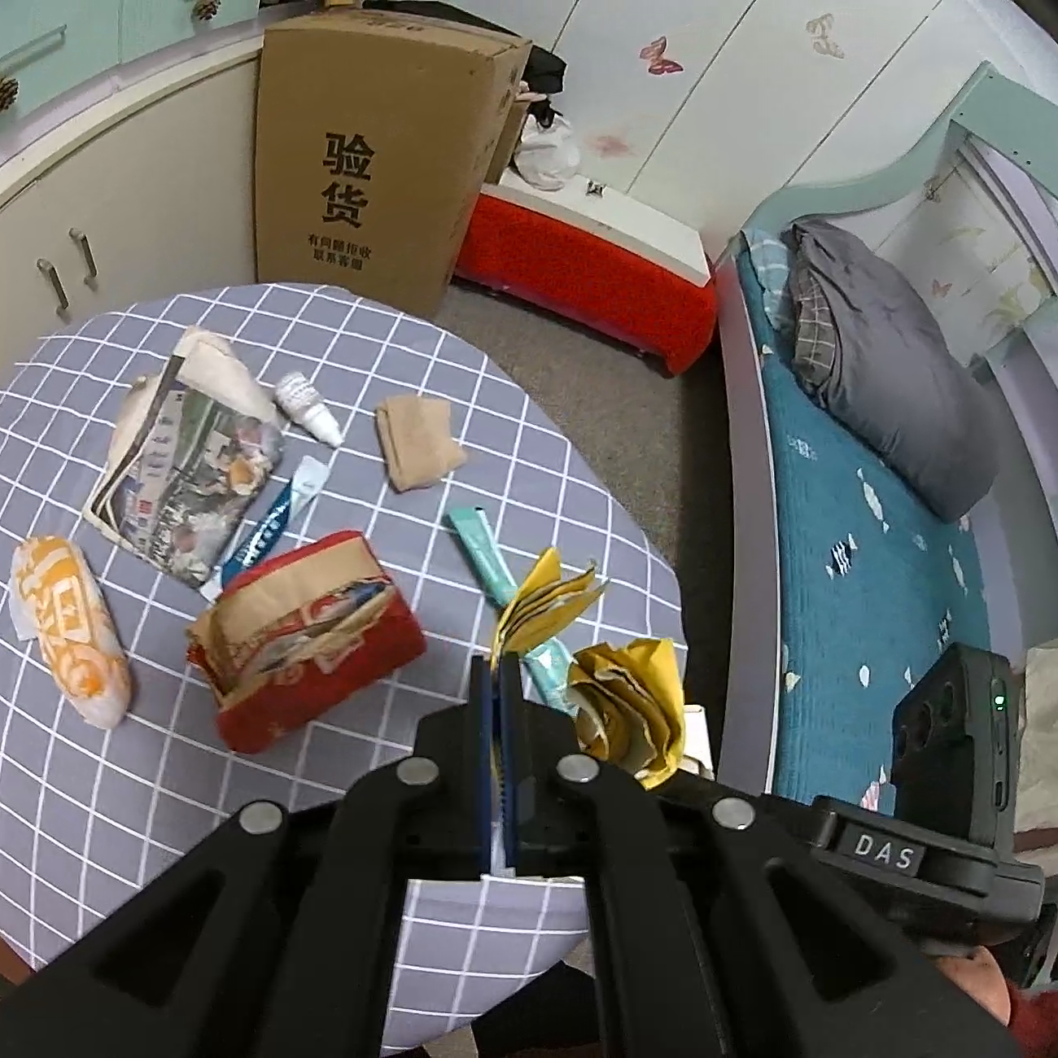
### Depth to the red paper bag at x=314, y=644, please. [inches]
8.7

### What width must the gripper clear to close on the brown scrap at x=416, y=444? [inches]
1.9

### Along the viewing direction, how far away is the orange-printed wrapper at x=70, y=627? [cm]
18.5

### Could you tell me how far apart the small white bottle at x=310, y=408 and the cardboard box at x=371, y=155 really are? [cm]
76.4

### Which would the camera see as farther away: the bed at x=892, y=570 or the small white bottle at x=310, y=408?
bed

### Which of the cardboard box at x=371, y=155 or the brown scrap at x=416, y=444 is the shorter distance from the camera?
brown scrap

